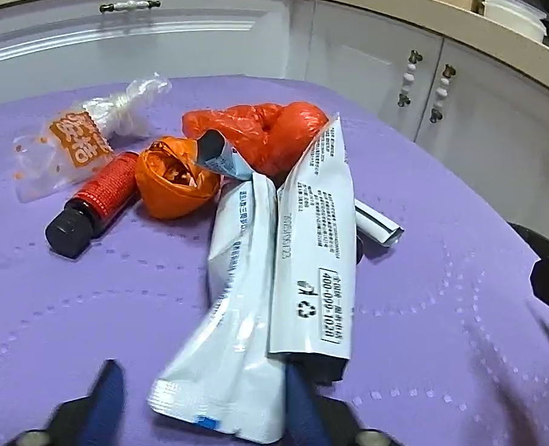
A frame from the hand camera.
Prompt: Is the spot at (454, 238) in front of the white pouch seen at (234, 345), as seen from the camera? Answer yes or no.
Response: No.

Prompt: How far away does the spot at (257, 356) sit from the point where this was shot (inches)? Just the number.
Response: 4.5

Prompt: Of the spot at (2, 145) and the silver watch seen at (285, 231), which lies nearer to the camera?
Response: Not found.

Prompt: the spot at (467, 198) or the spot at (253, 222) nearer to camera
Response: spot at (253, 222)

